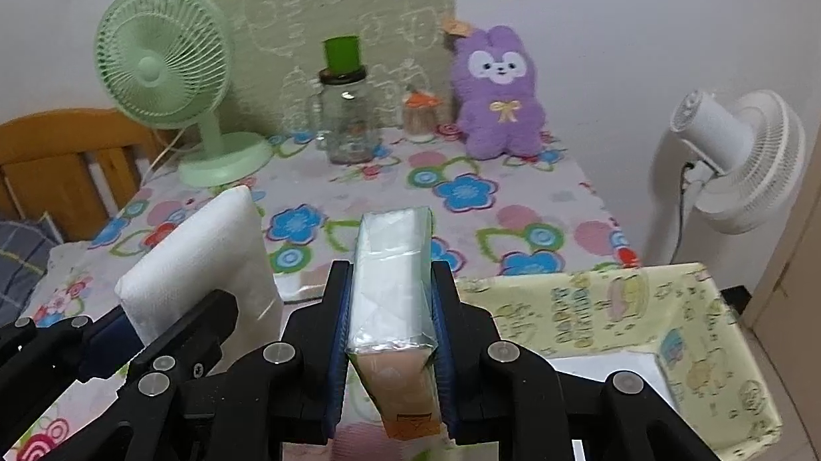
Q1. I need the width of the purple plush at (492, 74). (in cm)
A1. 12.0 centimeters

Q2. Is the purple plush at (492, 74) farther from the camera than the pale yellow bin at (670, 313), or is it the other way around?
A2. The purple plush

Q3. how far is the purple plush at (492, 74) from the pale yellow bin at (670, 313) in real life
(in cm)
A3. 44.0 centimeters

